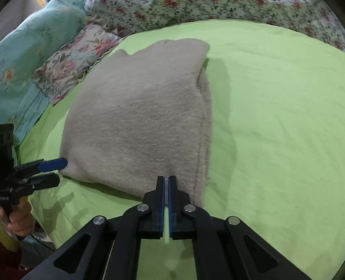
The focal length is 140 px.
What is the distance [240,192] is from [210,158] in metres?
0.045

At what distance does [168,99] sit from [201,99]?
31mm

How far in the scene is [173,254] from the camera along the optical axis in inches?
3.76

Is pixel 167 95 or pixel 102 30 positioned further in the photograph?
pixel 102 30

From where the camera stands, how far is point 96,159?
14.1 centimetres

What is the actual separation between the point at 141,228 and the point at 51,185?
147mm

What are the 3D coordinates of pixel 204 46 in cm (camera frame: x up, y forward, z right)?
(15.2, 19.3, 5.5)

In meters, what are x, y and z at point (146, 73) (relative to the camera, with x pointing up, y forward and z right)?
(0.084, 0.163, -0.032)

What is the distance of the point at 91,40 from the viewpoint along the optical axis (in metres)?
0.420

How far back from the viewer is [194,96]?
12.6cm

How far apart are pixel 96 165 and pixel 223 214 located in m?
0.137

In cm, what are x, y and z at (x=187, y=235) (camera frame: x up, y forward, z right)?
(-4.8, 6.0, 0.8)

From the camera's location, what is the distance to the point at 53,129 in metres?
0.317

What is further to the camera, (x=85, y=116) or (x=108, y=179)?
(x=85, y=116)

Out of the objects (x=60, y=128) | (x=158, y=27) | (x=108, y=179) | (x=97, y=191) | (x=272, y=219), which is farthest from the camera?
(x=158, y=27)

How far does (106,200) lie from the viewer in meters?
0.144

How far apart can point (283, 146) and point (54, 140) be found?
45.0 cm

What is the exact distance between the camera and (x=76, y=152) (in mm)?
160

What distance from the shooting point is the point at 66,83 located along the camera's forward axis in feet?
1.412

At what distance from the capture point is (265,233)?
0.082 metres

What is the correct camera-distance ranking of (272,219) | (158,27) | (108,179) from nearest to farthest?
1. (272,219)
2. (108,179)
3. (158,27)

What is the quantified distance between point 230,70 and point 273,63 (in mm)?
98

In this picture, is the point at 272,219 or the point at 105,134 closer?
the point at 272,219
